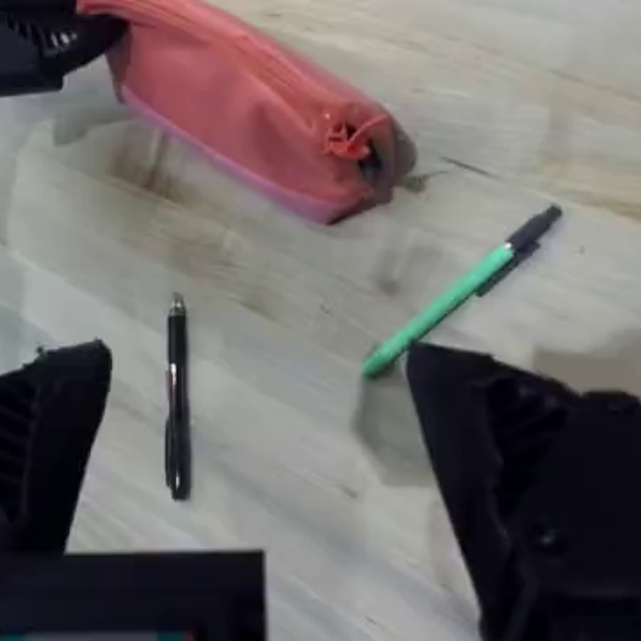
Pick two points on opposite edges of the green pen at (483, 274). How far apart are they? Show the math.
Physical size ~ 14.6 cm
Endpoints: (362, 374), (562, 211)
Size in the image = sqrt((562 - 362)**2 + (374 - 211)**2) = 258 px
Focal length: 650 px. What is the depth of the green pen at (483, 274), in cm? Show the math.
Distance = focal length * physical size / size in the image = 650 * 14.6 / 258 = 36.8 cm
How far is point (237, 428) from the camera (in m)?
0.44
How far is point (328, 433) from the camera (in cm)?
41.5
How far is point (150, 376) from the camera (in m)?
0.48
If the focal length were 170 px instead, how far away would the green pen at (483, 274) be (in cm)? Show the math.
Distance = focal length * physical size / size in the image = 170 * 14.6 / 258 = 9.6 cm
